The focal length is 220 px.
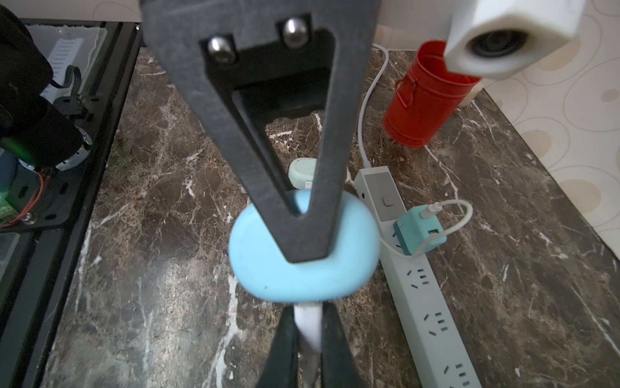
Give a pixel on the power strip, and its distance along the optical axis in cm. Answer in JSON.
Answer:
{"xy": [426, 285], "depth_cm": 23.8}

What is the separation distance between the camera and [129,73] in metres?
0.38

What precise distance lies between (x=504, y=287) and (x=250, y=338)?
0.32 metres

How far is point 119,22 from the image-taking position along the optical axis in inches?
17.18

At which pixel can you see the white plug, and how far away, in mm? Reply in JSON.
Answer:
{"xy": [308, 331], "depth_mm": 80}

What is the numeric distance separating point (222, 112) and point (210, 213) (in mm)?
243

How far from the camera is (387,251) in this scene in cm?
25.4

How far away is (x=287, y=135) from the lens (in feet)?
1.16

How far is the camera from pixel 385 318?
9.73 inches

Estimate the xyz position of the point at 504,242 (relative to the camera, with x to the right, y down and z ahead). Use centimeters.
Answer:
(28.1, 6.6, 31.1)

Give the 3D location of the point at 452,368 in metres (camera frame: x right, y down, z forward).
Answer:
(0.136, 0.155, 0.206)

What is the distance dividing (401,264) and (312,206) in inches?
8.56

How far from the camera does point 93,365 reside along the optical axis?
201mm

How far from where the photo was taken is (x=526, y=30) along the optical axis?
75 mm

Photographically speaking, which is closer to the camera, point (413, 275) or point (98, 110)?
point (413, 275)

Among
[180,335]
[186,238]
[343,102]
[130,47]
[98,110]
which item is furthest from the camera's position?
[130,47]

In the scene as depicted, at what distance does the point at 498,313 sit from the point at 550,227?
0.584 feet

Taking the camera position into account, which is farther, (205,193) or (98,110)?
(98,110)

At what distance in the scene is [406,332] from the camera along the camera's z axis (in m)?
0.24
